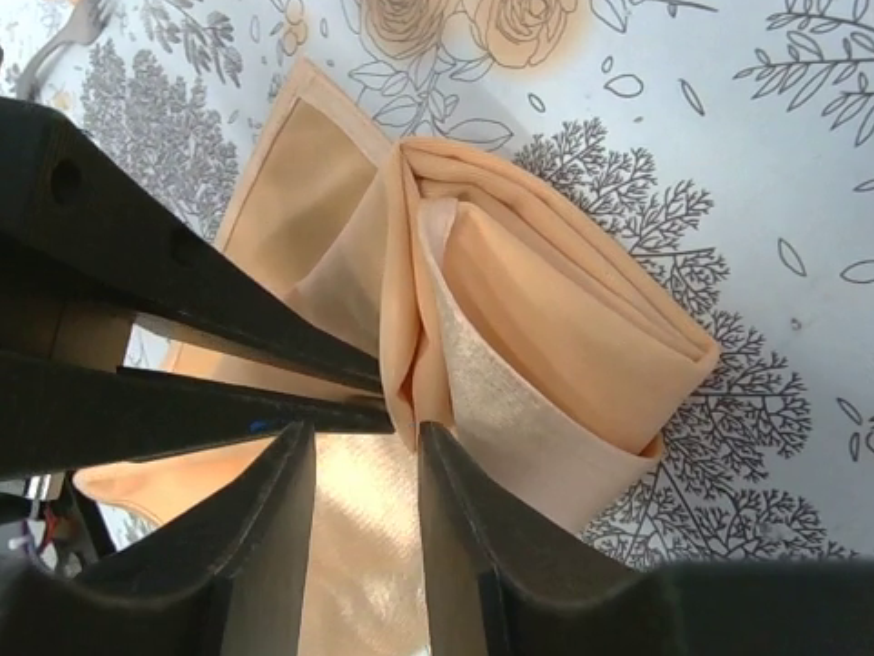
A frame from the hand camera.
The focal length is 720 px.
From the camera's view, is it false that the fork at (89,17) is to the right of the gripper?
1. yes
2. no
1

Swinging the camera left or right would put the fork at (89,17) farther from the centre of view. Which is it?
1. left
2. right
2

